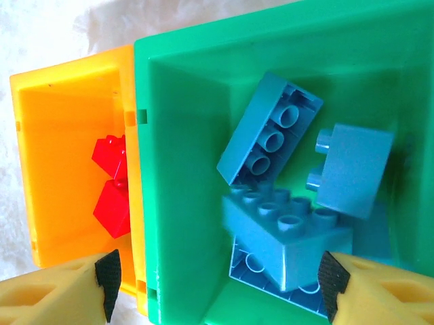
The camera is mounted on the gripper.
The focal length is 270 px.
After going 10 cm forward, am I still short of the green bin at pixel x=190, y=67? Answer yes or no.

No

In gripper terms, how much left/right and up/down until the tool tip points at the green bin at pixel x=190, y=67, in centimetres? Answer in a sentence.

In its own frame, the gripper should go toward the green bin at pixel x=190, y=67 by 1.4 cm to the left and 5.9 cm up.

